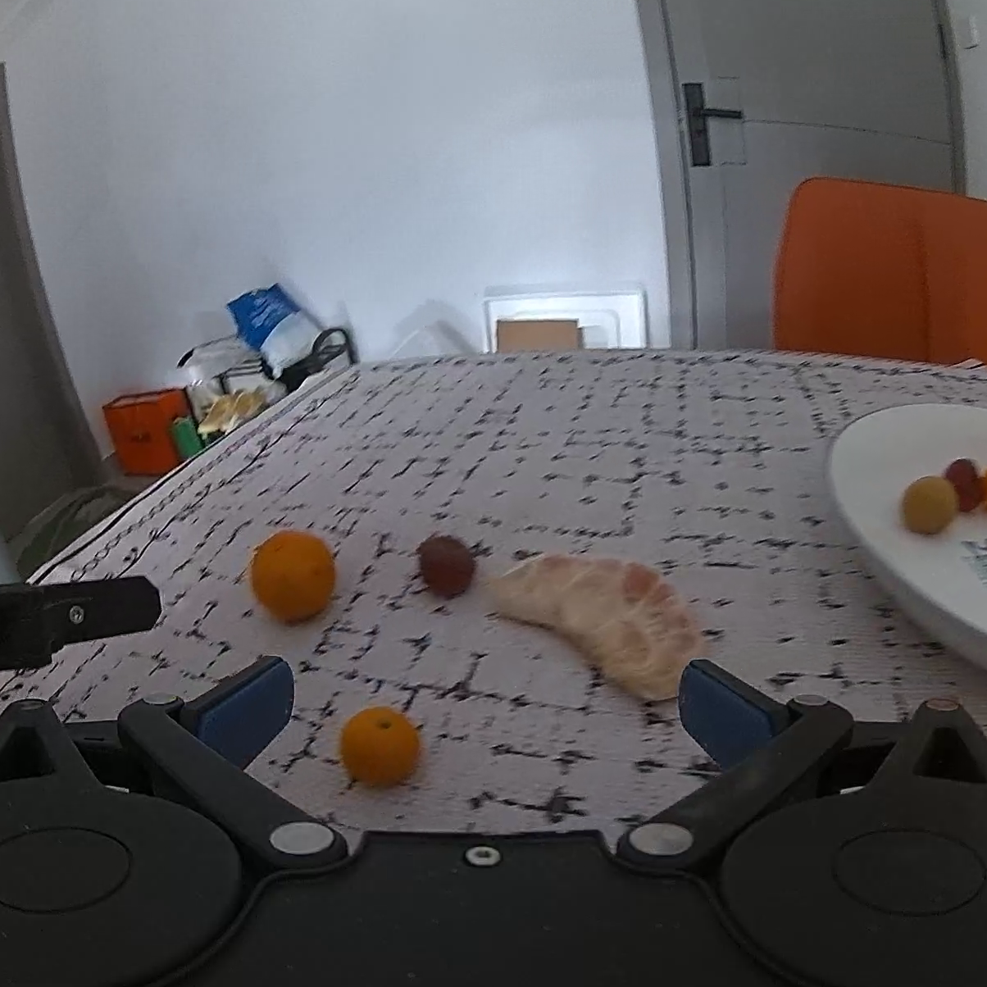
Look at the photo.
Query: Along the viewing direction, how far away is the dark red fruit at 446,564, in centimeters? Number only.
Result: 24.8
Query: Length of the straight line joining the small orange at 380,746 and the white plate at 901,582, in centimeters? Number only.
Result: 17.1
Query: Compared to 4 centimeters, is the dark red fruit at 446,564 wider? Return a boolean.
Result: False
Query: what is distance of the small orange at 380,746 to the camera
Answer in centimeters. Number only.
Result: 17.0
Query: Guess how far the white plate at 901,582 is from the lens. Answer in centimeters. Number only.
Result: 16.3
